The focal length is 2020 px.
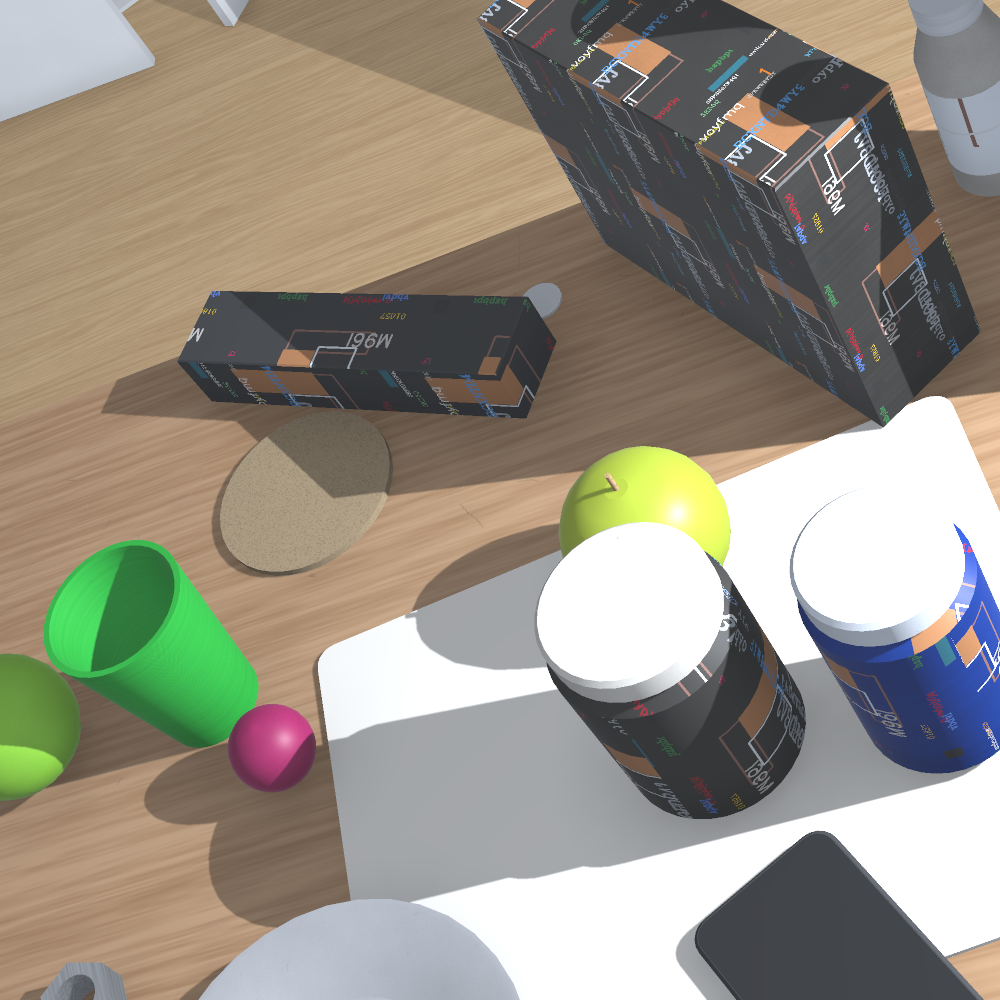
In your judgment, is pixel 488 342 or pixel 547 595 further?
pixel 488 342

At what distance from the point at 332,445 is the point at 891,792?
36.2 cm

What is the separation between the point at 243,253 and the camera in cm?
226.5

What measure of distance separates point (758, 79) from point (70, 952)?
492 mm

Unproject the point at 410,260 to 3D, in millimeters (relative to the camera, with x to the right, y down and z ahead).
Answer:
(-95, -254, 2145)

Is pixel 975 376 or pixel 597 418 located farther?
pixel 597 418

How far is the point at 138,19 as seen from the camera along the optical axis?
2615 millimetres

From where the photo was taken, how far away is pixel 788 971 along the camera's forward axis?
2.501ft

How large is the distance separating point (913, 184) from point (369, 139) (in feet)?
5.00

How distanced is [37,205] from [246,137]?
0.29 m

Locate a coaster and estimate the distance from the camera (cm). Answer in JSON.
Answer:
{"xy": [306, 493], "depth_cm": 101.5}

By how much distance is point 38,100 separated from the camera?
258.1 cm

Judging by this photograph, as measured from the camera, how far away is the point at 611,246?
1021 mm

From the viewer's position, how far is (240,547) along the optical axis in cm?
101.3

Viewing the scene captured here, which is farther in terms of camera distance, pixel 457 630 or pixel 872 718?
pixel 457 630

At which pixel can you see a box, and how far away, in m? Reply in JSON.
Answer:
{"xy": [748, 182], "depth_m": 0.790}

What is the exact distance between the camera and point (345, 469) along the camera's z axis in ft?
3.32

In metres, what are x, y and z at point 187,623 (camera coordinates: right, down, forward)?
(-0.139, 0.055, 0.897)

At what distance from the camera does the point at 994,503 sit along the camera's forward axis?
0.85m
